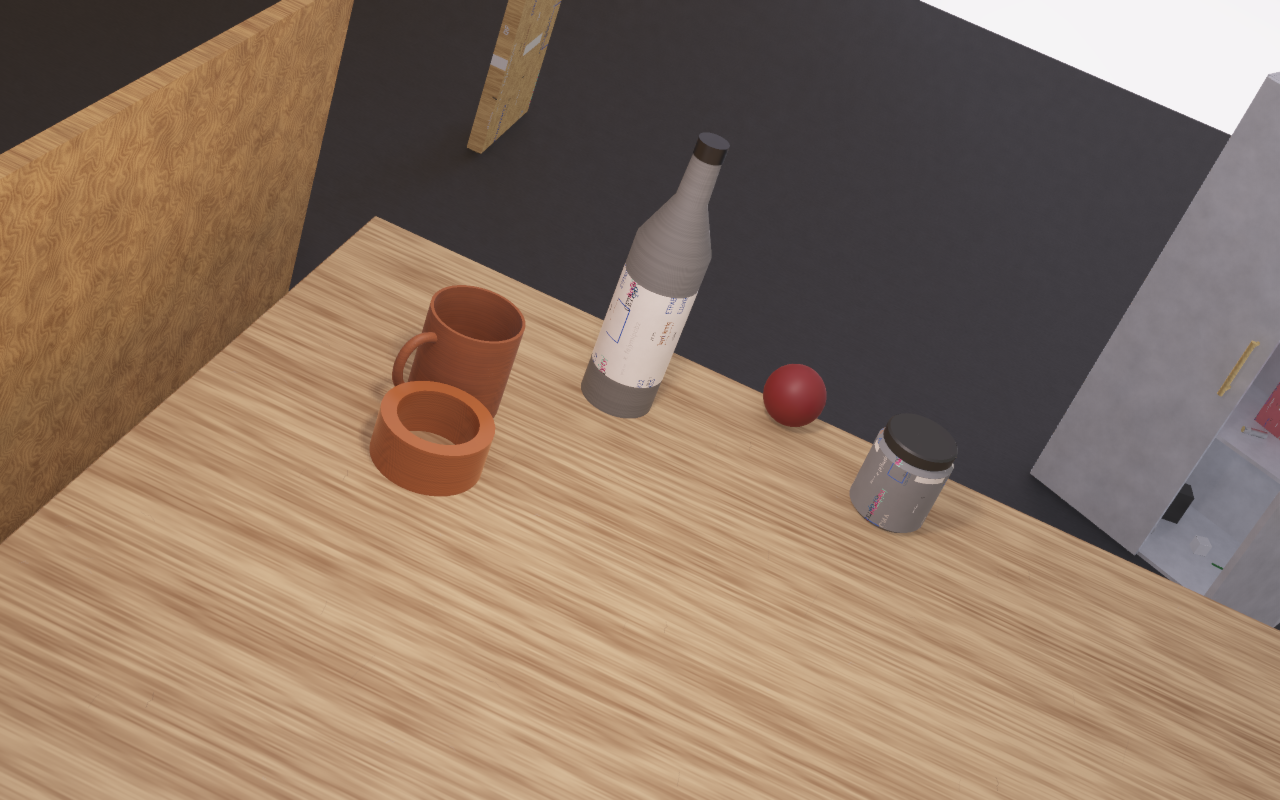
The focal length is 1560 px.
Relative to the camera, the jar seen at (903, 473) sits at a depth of 151 centimeters.
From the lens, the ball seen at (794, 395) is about 161 centimeters away.
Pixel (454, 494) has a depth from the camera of 139 centimeters.
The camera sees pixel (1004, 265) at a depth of 407 centimeters.
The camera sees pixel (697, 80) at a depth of 440 centimeters.
